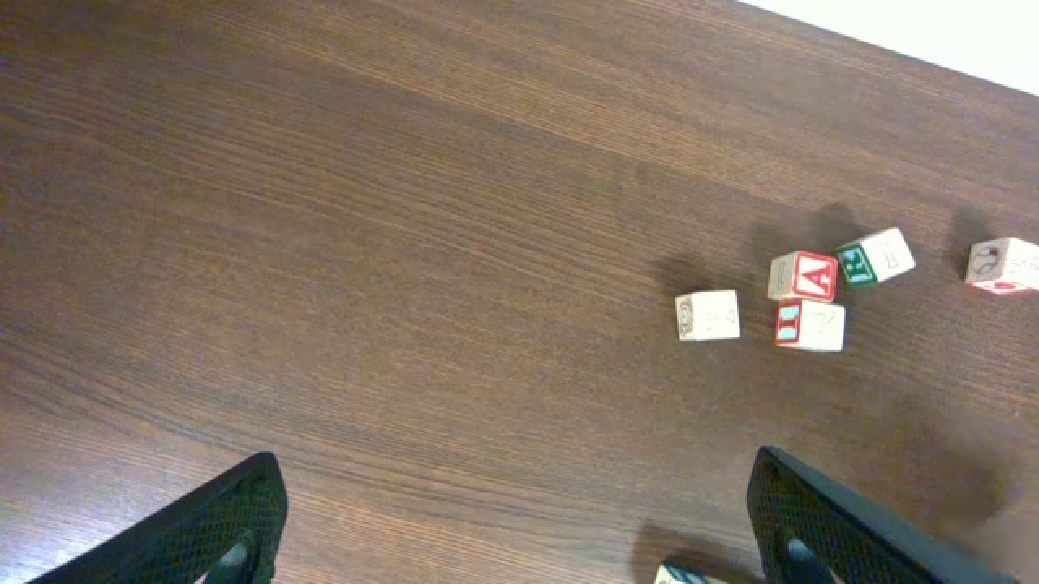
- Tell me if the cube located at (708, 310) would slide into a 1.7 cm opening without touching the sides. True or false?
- false
